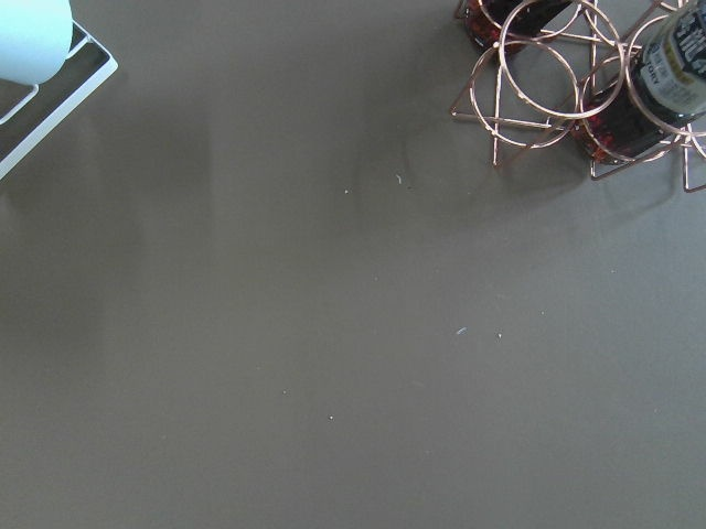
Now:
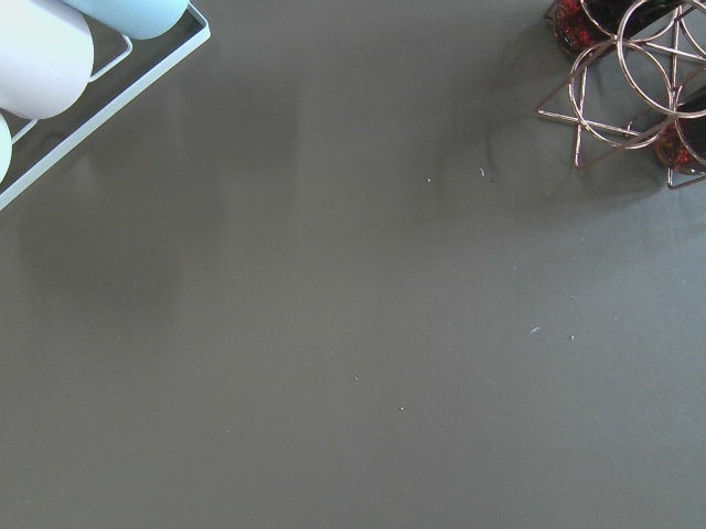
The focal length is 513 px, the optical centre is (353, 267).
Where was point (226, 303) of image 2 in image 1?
[151, 329]
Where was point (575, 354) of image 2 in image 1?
[503, 352]
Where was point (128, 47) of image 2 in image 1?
[34, 88]
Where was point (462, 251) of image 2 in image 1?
[384, 259]
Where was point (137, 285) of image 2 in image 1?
[62, 319]
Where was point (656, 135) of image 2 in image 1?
[574, 127]
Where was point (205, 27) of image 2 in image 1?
[110, 59]
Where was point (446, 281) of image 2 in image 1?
[369, 290]
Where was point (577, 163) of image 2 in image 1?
[495, 162]
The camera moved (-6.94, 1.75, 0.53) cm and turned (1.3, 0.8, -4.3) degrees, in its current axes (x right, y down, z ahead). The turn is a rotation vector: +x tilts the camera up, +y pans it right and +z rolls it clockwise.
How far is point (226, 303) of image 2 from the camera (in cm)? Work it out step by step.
In image 1: (151, 329)
Lens distortion: small
With the camera's turn undone = (151, 329) rotated by (-1.3, -0.8, 4.3) degrees = (138, 325)
Disparity in x = 138 - 226 = -88 px
Pixels from centre = 138 - 353 = -215 px
Depth = (focal length * move right - pixels from centre * move ahead) / disparity = (513 * (-6.94) - (-215) * 0.53) / (-88) = (-3560.22 - (-113.95)) / (-88) = -3446.27 / (-88) = 39.2 cm
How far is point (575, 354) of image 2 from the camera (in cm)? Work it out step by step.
In image 1: (503, 352)
Lens distortion: small
With the camera's turn undone = (503, 352) rotated by (-1.3, -0.8, 4.3) degrees = (489, 374)
Disparity in x = 489 - 575 = -86 px
Pixels from centre = 489 - 353 = 136 px
Depth = (focal length * move right - pixels from centre * move ahead) / disparity = (513 * (-6.94) - 136 * 0.53) / (-86) = (-3560.22 - 72.08) / (-86) = -3632.3 / (-86) = 42.2 cm
